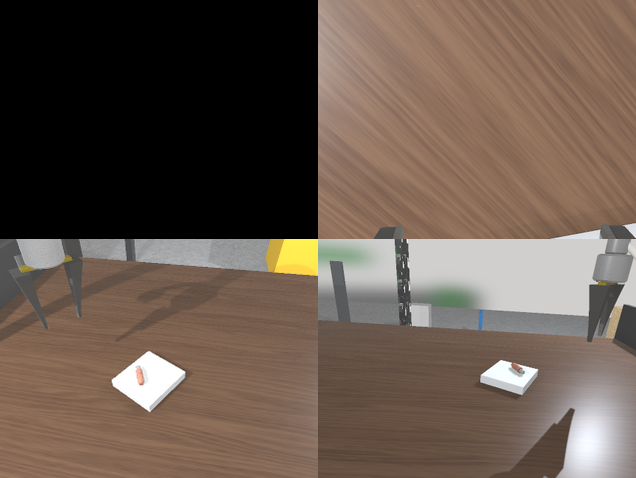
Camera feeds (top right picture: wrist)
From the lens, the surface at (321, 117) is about 9.3 inches away.
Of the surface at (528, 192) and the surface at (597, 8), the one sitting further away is the surface at (528, 192).
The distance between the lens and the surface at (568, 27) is 8.5 inches.
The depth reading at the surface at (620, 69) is 8.8 inches.
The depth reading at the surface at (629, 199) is 10.2 inches.
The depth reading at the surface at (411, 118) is 9.3 inches.
